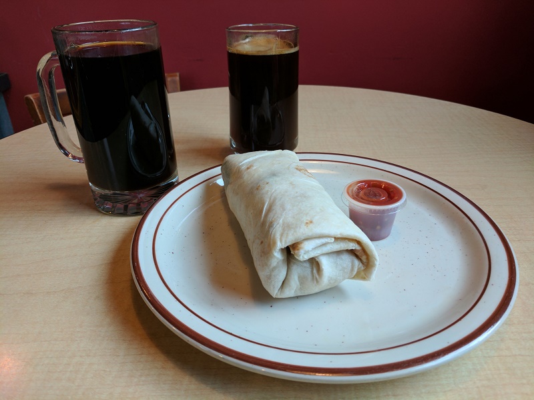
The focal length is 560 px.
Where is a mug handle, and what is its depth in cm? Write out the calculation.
Pixel: (54, 106)
Opposite edges: (42, 58), (73, 161)
Apparent size = √((73 − 42)² + (161 − 58)²) = 108 px
Real size ≈ 8.4 cm
Depth = focal length × real size ÷ apparent size = 560 × 8.4 ÷ 108 = 43.6 cm
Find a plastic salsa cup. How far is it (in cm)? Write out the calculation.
Pixel: (374, 205)
Opposite edges: (359, 180), (390, 233)
Apparent size = √((390 − 359)² + (233 − 180)²) = 61 px
Real size ≈ 4.6 cm
Depth = focal length × real size ÷ apparent size = 560 × 4.6 ÷ 61 = 42.2 cm
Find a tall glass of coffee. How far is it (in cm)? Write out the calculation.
Pixel: (113, 110)
Opposite edges: (91, 22), (139, 213)
Apparent size = √((139 − 91)² + (213 − 22)²) = 197 px
Real size ≈ 14.9 cm
Depth = focal length × real size ÷ apparent size = 560 × 14.9 ÷ 197 = 42.4 cm
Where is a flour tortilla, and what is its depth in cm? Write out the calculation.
Pixel: (294, 226)
Opposite edges: (231, 155), (342, 281)
Apparent size = √((342 − 231)² + (281 − 155)²) = 168 px
Real size ≈ 10.8 cm
Depth = focal length × real size ÷ apparent size = 560 × 10.8 ÷ 168 = 36.0 cm
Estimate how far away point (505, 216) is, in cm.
44.5
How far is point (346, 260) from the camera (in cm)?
35.9
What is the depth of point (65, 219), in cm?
45.0
